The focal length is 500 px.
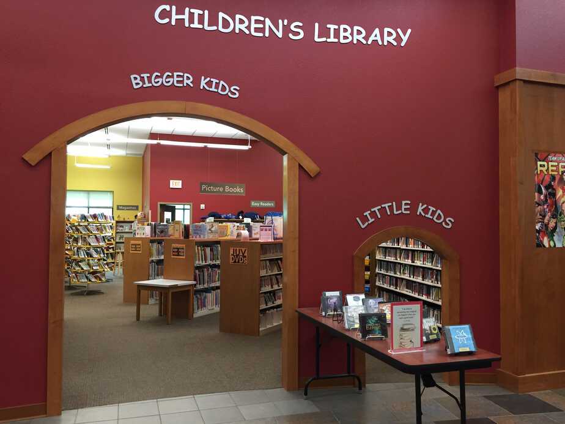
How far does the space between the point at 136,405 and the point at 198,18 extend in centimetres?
375

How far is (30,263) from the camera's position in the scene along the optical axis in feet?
14.3

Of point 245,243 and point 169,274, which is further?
point 169,274

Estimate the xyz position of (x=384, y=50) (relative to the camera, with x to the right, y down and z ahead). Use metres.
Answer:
(1.10, -1.74, 5.36)

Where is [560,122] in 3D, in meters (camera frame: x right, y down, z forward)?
(3.03, -0.98, 5.41)

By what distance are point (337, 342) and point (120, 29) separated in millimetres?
3757

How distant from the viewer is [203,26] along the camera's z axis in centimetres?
486

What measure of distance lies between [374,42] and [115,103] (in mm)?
2763

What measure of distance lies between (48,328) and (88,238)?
8.78 meters

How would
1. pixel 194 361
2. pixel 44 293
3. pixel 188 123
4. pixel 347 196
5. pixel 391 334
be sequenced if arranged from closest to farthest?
pixel 391 334 < pixel 44 293 < pixel 347 196 < pixel 194 361 < pixel 188 123

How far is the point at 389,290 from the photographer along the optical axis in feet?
30.9

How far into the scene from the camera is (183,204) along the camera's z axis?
16.0 m

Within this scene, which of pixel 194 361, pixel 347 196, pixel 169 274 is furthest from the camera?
pixel 169 274

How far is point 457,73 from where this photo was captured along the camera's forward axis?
18.1 feet

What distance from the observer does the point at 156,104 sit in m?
4.68

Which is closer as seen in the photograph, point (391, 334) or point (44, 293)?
point (391, 334)

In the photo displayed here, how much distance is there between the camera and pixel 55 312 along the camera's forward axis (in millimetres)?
4375

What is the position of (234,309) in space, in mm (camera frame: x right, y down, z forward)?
(-755, 1539, 7812)

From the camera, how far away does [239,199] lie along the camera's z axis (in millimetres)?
16578

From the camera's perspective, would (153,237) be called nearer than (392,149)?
No

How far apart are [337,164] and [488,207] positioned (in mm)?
1789

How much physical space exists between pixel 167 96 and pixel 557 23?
13.9 feet

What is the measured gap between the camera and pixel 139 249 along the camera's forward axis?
404 inches
